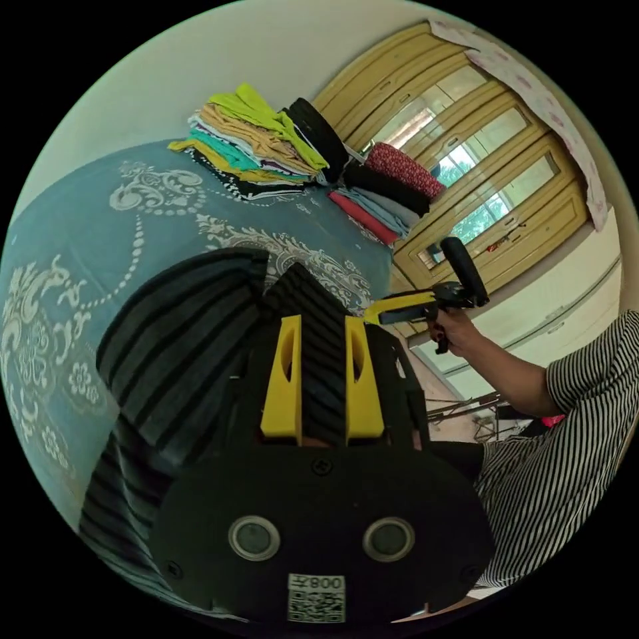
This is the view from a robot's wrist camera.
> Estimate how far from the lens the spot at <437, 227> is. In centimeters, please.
About 101.3 cm.
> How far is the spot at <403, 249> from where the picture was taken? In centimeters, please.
The depth is 120.5 cm.
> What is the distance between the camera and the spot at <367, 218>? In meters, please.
0.769 m or so.
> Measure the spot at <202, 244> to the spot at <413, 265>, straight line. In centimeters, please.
About 136.3 cm apart.
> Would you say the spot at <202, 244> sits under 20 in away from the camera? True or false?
true
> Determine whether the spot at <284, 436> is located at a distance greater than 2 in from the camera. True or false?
true
